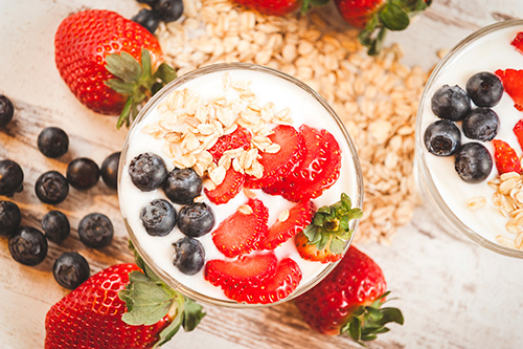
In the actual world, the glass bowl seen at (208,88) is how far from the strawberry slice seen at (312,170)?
Approx. 5.1 centimetres
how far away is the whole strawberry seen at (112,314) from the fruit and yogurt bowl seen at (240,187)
Approx. 7.6 centimetres
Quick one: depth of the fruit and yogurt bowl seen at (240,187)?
Approx. 29.5 centimetres
